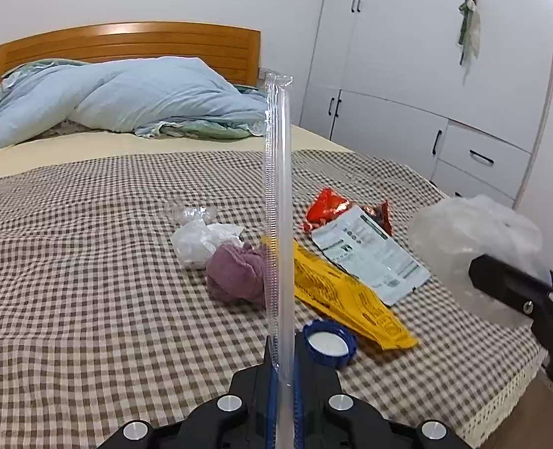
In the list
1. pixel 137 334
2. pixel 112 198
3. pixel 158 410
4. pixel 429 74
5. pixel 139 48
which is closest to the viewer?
pixel 158 410

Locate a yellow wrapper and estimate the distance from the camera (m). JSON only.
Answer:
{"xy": [346, 292], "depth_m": 0.329}

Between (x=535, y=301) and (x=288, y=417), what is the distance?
0.11 meters

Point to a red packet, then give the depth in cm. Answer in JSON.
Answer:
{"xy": [326, 206], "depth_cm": 52.3}

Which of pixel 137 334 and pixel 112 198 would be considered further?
pixel 112 198

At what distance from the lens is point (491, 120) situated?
38.01 inches

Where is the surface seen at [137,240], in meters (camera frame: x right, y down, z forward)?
(-0.190, 0.016, 0.385)

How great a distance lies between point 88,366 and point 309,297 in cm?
24.2

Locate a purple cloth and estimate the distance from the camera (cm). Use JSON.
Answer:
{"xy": [235, 270], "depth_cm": 28.5}

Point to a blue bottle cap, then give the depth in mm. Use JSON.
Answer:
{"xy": [331, 342], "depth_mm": 271}

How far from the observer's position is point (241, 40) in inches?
69.14

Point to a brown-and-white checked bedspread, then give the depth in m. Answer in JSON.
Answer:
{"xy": [41, 282], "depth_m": 0.274}

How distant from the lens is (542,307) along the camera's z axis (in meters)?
0.09

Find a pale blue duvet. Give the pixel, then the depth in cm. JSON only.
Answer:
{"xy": [129, 95], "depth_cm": 99.4}

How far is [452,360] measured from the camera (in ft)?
0.88

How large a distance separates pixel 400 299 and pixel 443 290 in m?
0.09

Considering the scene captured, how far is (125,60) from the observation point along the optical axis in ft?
3.64

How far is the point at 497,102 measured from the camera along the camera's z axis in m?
0.92

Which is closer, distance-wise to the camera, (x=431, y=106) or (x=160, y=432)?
(x=160, y=432)

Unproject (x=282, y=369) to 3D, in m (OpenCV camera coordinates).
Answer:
(0.002, 0.047, 0.091)

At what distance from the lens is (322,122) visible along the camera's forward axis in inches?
79.81

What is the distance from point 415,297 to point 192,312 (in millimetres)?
286

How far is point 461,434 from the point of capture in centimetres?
18.8
